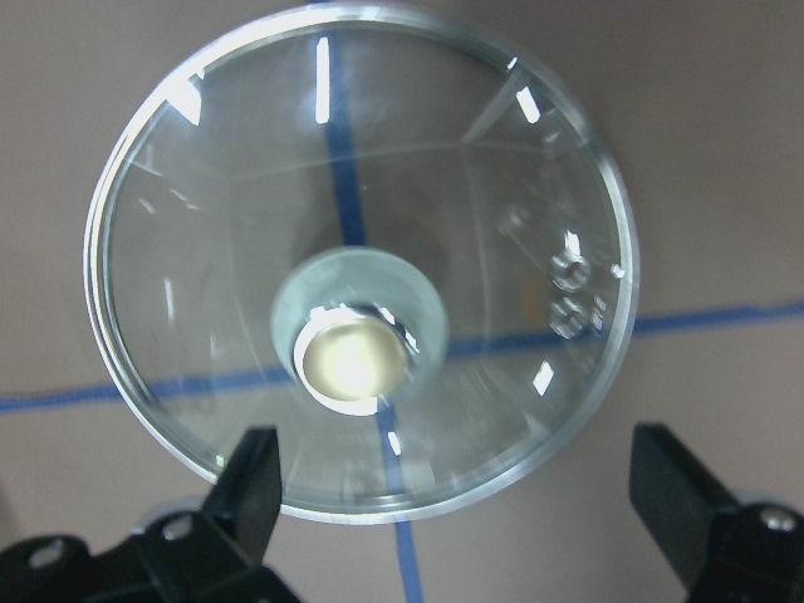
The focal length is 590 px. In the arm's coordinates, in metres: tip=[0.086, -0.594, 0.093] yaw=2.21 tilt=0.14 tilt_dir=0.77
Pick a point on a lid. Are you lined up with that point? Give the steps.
Lid: pixel (299, 229)
Going straight down, the gripper lands at: (439, 312)
Error right in the picture: about -0.057 m
Error up in the picture: about 0.037 m
Picture right, in the arm's axes = (cos(yaw), sin(yaw)) = (cos(2.21), sin(2.21)) = (-0.597, 0.803)
Picture up, in the arm's axes = (-sin(yaw), cos(yaw)) = (-0.803, -0.597)
Move = error right * picture right + error up * picture up = -0.057 * (-0.597, 0.803) + 0.037 * (-0.803, -0.597) = (0.004, -0.068) m
Goal = tip + move = (0.086, -0.594) + (0.004, -0.068) = (0.090, -0.662) m
Length of the move = sqrt(0.004^2 + (-0.068)^2) = 0.068 m
Lined up (within 0.02 m)? 0.068 >= 0.02, so no
